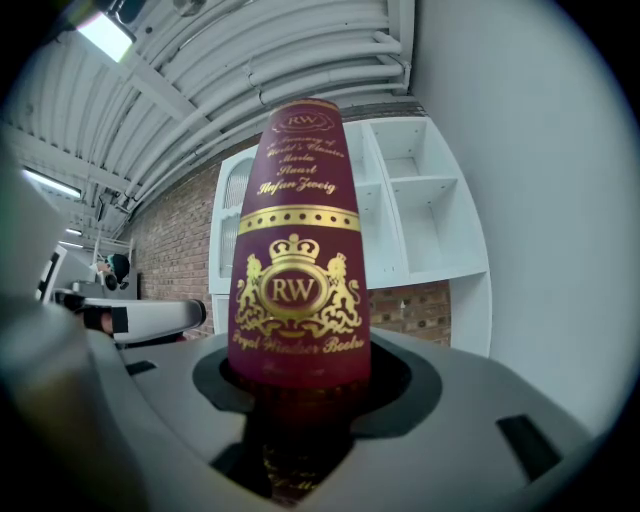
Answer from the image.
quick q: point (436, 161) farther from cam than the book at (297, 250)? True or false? true
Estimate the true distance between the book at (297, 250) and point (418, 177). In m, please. approx. 0.547 m
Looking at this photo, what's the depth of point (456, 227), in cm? approx. 44.4 cm
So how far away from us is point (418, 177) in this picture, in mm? approx. 411 mm
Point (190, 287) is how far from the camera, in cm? approx. 98.4 cm
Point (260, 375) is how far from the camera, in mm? approx. 45 mm
